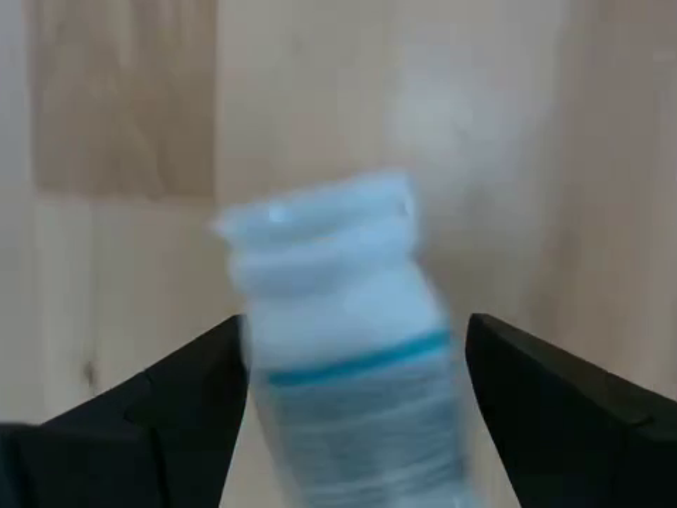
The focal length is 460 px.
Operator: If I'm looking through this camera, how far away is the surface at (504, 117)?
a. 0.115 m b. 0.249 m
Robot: a
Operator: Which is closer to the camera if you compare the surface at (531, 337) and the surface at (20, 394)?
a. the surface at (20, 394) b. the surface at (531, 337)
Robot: b
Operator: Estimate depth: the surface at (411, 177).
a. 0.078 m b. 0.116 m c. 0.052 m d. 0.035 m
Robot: b
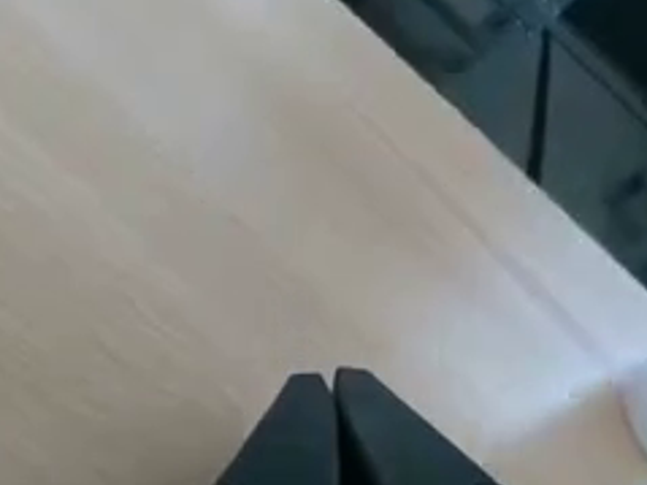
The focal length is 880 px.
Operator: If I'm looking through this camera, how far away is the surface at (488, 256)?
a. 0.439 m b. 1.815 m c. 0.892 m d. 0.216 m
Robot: d
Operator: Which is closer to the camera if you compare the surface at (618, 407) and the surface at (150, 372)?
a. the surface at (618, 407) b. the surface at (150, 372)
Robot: b
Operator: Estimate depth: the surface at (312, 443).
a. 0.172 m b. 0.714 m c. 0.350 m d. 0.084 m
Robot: d
